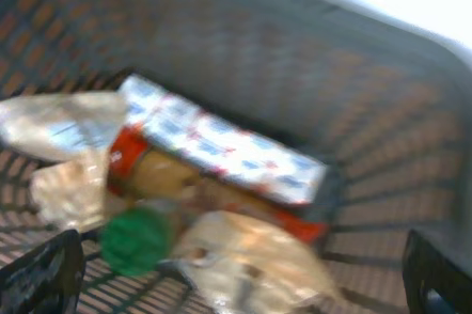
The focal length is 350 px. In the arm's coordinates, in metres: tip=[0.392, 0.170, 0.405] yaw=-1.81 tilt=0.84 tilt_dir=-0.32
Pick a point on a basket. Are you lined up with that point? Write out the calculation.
Basket: pixel (390, 122)
Going straight down, the gripper lands at: (222, 262)
Error right in the picture ~ 0.162 m
Error up in the picture ~ 0.131 m
Picture right, in the arm's axes = (cos(yaw), sin(yaw)) = (cos(-1.81), sin(-1.81)) = (-0.237, -0.972)
Picture up, in the arm's axes = (-sin(yaw), cos(yaw)) = (0.972, -0.237)
Move = error right * picture right + error up * picture up = 0.162 * (-0.237, -0.972) + 0.131 * (0.972, -0.237) = (0.089, -0.189) m
Goal = tip + move = (0.392, 0.170) + (0.089, -0.189) = (0.481, -0.019) m
Length of the move = sqrt(0.089**2 + (-0.189)**2) = 0.209 m
Lined up (within 0.02 m)? 0.209 >= 0.02, so no
